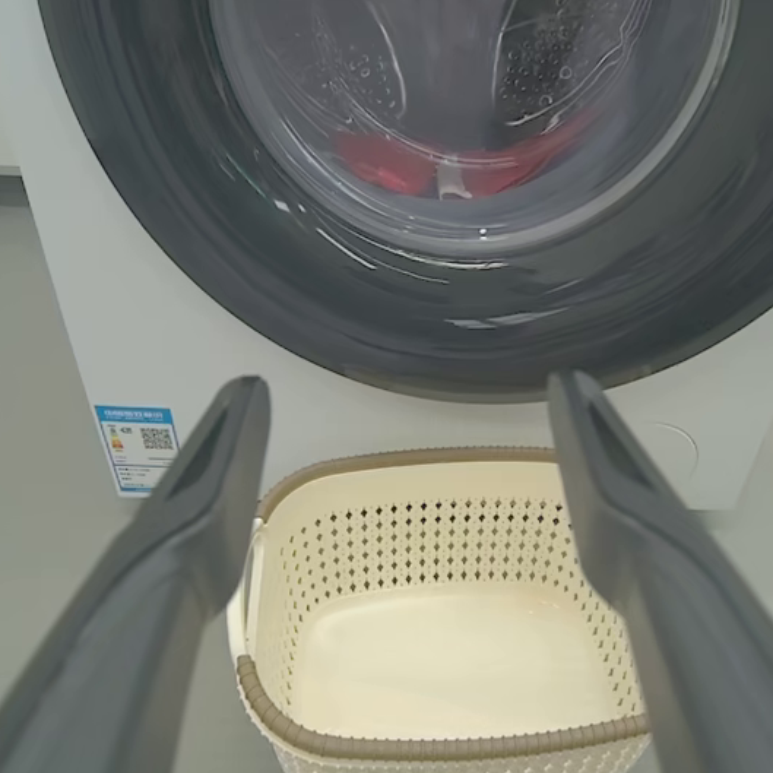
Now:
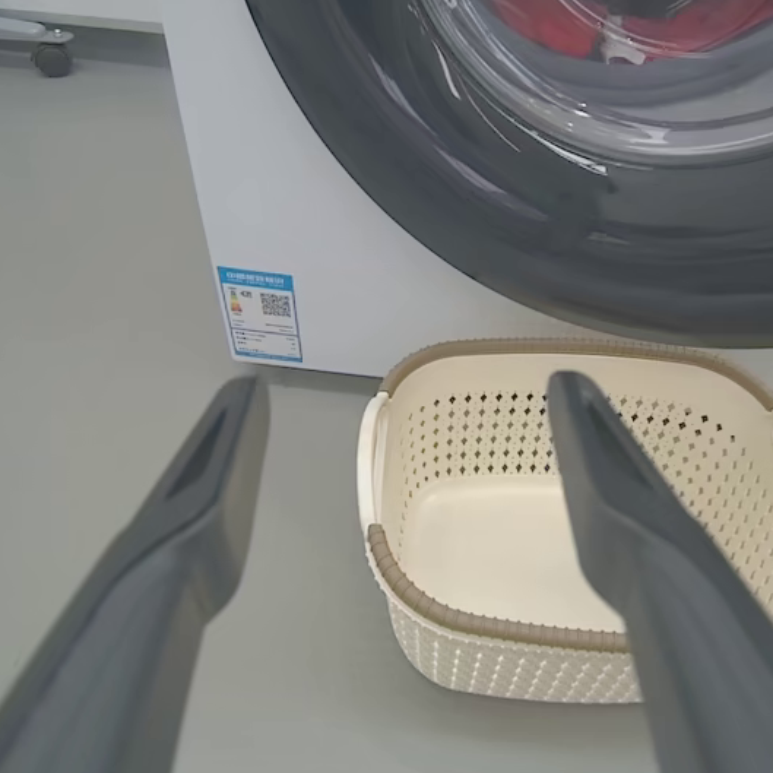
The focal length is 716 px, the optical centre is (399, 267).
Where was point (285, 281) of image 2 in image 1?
[164, 414]
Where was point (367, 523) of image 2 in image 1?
[236, 656]
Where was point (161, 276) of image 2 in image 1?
[48, 418]
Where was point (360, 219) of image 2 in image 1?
[231, 348]
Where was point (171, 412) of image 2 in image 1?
[55, 560]
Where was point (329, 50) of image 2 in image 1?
[181, 196]
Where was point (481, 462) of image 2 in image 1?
[369, 579]
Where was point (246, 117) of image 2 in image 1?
[113, 259]
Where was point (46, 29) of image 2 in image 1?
out of view
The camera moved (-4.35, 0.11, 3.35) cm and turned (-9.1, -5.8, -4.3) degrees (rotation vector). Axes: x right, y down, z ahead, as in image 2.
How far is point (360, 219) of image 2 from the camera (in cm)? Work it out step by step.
In image 1: (231, 348)
Lens distortion: small
Without the rotation = (231, 348) rotated by (9.1, 5.8, 4.3) degrees = (305, 224)
Parallax in x = 305 - 360 = -55 px
Pixels from centre = 305 - 399 = -94 px
Depth = (focal length * move right - pixels from centre * move ahead) / parallax = (716 * (-4.35) - (-94) * 3.35) / (-55) = (-3114.6 - (-314.9)) / (-55) = -2799.7 / (-55) = 50.9 cm
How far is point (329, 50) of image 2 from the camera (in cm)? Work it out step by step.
In image 1: (181, 196)
Lens distortion: small
Without the rotation = (181, 196) rotated by (9.1, 5.8, 4.3) degrees = (263, 68)
Parallax in x = 263 - 329 = -66 px
Pixels from centre = 263 - 399 = -136 px
Depth = (focal length * move right - pixels from centre * move ahead) / parallax = (716 * (-4.35) - (-136) * 3.35) / (-66) = (-3114.6 - (-455.6)) / (-66) = -2659 / (-66) = 40.3 cm
